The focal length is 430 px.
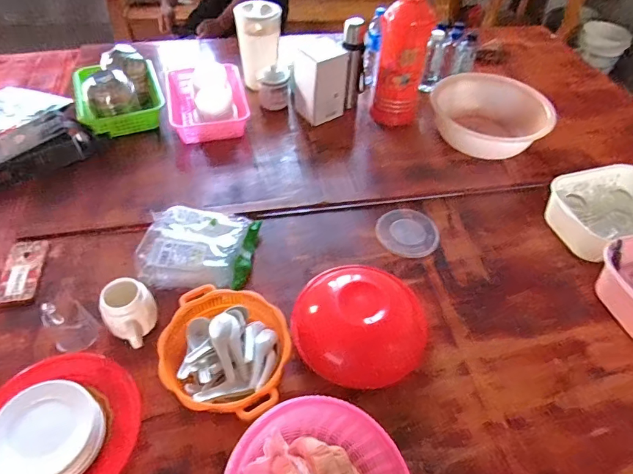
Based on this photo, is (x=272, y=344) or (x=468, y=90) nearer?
(x=272, y=344)

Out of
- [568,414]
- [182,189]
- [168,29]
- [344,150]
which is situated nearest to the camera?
[568,414]

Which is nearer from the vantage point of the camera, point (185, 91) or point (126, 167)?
point (126, 167)

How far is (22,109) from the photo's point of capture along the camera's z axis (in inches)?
46.57

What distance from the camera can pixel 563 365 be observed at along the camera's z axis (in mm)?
819

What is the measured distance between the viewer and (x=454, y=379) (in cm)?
78.8

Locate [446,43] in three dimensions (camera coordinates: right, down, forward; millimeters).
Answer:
(384, -574, 1280)

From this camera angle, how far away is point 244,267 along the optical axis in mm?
914

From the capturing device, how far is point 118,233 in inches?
39.28

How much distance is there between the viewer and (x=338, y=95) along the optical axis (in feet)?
4.037

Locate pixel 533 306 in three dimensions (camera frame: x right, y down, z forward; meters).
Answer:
(0.453, 0.145, 0.905)

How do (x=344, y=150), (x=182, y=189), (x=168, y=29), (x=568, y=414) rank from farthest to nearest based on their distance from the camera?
(x=168, y=29) → (x=344, y=150) → (x=182, y=189) → (x=568, y=414)

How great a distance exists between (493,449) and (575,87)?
3.908 ft

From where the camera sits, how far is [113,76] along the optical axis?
111.3 cm

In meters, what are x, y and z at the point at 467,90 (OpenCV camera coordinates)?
(0.443, -0.428, 1.265)

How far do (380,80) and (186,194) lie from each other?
0.606 m

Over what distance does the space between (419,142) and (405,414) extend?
2.444 feet

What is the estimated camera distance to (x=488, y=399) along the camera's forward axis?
77.2cm

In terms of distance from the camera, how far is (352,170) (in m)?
1.165

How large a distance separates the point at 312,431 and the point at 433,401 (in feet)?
1.340

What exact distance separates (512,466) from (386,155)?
0.778 m

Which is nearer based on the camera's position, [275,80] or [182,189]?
[182,189]

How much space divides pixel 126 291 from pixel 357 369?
0.435 meters
